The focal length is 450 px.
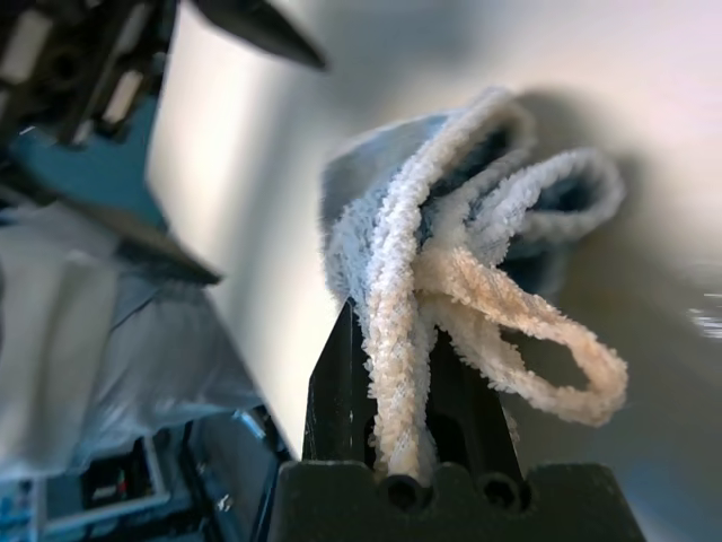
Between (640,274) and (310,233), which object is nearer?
(640,274)

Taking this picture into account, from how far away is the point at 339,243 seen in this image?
11.2cm

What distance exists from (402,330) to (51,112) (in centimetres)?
15.6

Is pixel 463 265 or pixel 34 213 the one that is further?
pixel 34 213

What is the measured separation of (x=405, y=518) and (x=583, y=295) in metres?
0.077

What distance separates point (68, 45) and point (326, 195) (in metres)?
0.114

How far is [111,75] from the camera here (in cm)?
16.9

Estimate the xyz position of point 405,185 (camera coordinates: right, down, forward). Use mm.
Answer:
(10, -17, 91)

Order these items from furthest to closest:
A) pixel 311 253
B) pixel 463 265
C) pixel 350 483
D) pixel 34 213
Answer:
pixel 311 253
pixel 34 213
pixel 463 265
pixel 350 483

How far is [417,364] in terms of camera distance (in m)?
0.079

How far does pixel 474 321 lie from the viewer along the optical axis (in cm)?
8.4

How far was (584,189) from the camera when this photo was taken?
0.102 m

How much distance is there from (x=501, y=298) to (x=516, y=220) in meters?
0.020

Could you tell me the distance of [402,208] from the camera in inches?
3.45

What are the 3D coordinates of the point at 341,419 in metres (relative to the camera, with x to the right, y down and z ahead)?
(-0.002, 0.026, 0.077)

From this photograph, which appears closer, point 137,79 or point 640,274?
point 640,274

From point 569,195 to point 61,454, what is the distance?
19.65 inches

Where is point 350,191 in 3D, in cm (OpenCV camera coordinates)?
(-0.1, -2.1, 11.8)

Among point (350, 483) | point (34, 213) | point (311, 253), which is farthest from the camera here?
point (311, 253)

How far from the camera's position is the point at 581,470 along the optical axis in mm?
61

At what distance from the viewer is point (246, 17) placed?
5.50 inches

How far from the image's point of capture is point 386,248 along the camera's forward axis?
0.085m
